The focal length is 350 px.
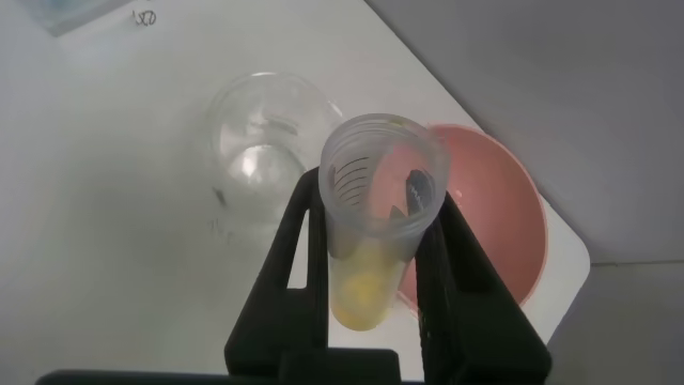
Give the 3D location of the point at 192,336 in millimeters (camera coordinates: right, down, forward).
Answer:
(-108, 103, 254)

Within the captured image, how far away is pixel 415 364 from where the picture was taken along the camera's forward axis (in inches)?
11.61

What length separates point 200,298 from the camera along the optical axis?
261mm

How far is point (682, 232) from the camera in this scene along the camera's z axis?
0.292 m

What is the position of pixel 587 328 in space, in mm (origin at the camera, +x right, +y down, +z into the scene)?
(269, 144, 373)

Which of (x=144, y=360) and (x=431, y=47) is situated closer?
(x=144, y=360)

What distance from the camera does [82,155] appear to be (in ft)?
0.860

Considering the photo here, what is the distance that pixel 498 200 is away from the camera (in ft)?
0.996

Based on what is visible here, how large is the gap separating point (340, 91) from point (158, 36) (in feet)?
0.550

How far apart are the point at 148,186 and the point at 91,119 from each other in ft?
0.229

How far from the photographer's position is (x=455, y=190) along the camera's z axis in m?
0.318

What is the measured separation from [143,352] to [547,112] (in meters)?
0.379

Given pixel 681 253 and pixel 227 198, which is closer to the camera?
pixel 227 198

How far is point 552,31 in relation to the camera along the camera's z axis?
26.3 centimetres

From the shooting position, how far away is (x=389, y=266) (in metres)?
0.108

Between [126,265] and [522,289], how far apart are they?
295 millimetres

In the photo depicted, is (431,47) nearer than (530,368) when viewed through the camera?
No

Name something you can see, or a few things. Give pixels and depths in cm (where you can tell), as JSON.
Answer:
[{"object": "tube", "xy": [376, 231], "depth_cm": 9.2}, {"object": "beaker", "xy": [262, 144]}, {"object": "bowl", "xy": [497, 231], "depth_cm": 30.4}]
